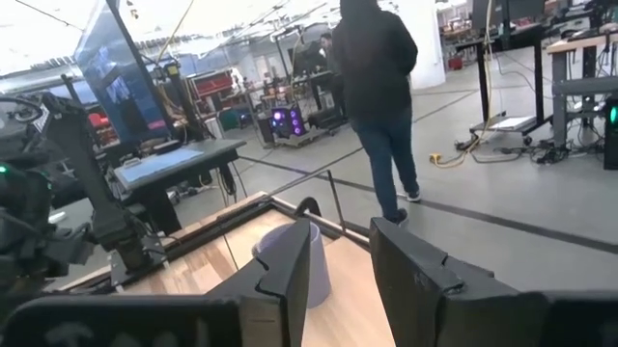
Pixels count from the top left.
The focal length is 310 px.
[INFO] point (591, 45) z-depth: 7ft
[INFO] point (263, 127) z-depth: 17ft
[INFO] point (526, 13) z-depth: 8ft
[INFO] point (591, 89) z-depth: 7ft
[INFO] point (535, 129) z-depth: 9ft
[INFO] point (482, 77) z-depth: 10ft
